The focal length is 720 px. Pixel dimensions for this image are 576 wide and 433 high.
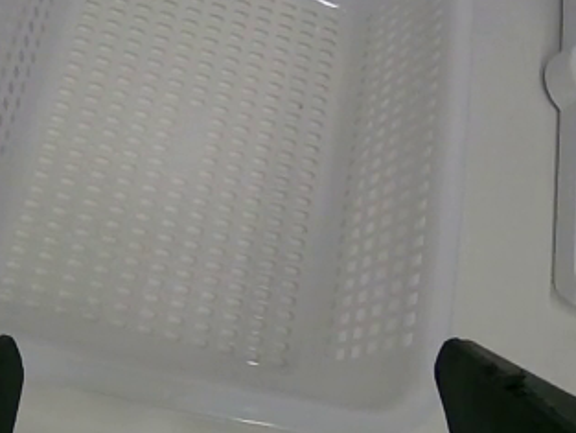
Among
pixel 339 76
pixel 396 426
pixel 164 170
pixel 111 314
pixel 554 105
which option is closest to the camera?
pixel 396 426

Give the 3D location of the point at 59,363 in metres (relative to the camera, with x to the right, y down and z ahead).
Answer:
(-0.093, 0.060, 0.284)

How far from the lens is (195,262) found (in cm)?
42.1

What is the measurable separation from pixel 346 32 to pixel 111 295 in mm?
253

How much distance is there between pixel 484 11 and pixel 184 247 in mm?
314

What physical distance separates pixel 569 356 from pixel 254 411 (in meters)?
0.273

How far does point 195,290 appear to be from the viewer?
415 mm

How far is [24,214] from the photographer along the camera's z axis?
39.8 cm

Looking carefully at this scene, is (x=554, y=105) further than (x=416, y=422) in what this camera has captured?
Yes

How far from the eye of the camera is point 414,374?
329 mm

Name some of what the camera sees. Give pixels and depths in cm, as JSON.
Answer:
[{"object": "white perforated plastic basket", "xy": [426, 187], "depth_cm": 38.1}]

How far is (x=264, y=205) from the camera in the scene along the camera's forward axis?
448 millimetres

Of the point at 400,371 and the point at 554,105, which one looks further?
the point at 554,105

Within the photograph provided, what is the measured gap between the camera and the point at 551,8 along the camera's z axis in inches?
23.50

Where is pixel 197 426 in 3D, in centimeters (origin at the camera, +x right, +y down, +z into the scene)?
(-5.0, 11.6, 38.9)

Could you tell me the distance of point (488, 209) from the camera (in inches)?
19.86

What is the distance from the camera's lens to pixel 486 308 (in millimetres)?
475
